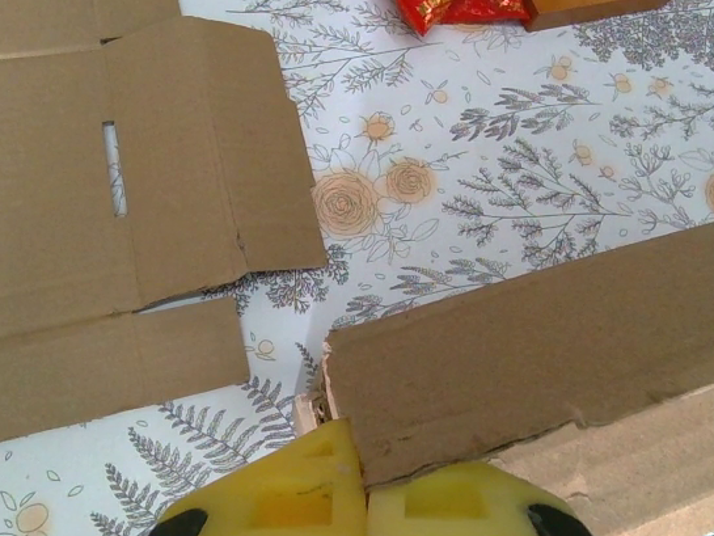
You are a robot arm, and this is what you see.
depth of the point at (223,300)
Reply in plain English. 10.2 inches.
depth of the point at (543,515)
Reply in plain English. 2.4 inches.
depth of the point at (480,202)
Reply in plain English. 12.0 inches.
depth of the point at (131,366)
Reply in plain English. 9.7 inches.
depth of the point at (478,164)
Reply in plain English. 12.3 inches.
depth of the point at (288,523)
Reply in plain English. 2.9 inches.
how far away is the point at (223,300) from the point at (480,202)
Reply in plain English. approx 6.2 inches
